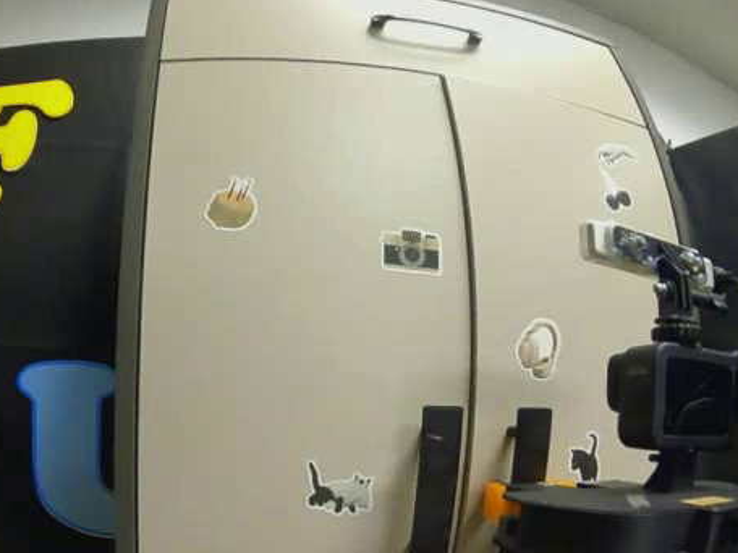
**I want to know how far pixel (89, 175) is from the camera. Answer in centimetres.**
75.1 centimeters.

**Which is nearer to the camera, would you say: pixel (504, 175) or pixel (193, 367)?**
Pixel (193, 367).

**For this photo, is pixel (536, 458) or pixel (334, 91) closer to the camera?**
Pixel (536, 458).

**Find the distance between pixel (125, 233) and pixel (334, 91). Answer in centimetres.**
23.3 centimeters.

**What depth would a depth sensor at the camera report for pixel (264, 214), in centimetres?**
39.7 centimeters.

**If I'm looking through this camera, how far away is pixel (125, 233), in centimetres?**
36.4 centimeters.

